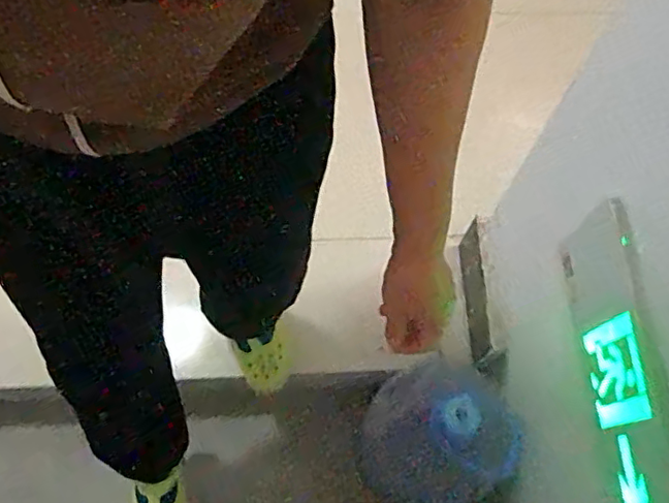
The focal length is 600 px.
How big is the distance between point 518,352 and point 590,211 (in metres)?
0.406

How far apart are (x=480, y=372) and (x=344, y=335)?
10.86 inches

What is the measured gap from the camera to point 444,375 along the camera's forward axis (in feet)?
3.743

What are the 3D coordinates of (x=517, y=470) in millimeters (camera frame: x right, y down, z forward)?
(316, 375, 1020)

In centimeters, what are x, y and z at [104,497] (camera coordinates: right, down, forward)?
(-51.8, 56.0, 136.5)

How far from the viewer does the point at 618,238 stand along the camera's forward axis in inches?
24.81

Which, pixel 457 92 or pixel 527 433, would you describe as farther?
pixel 527 433

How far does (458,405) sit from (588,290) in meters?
0.494

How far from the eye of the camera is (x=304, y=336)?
121.7 centimetres

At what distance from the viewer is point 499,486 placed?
1.058m

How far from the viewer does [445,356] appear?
44.75 inches

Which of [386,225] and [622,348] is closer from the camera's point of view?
[622,348]

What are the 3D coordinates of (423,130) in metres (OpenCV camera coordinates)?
(0.062, -0.082, 0.411)

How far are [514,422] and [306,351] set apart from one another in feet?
1.376

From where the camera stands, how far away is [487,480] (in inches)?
42.20

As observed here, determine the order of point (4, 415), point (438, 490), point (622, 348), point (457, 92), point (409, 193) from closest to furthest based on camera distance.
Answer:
point (457, 92), point (409, 193), point (622, 348), point (438, 490), point (4, 415)

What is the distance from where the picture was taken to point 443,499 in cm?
113.2

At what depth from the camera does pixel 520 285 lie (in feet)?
3.282

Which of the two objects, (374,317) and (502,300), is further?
(374,317)

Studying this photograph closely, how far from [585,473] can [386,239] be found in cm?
52.4

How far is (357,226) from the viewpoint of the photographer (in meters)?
1.181

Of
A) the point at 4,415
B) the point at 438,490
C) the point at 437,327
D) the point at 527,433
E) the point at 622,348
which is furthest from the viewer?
the point at 4,415

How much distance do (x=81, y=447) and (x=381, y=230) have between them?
0.857 m
